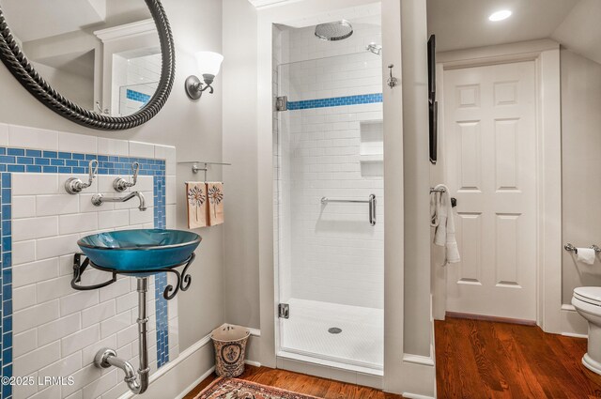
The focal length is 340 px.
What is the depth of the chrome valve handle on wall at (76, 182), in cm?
133.9
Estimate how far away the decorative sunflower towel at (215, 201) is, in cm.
206.2
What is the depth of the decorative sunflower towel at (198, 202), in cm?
193.8
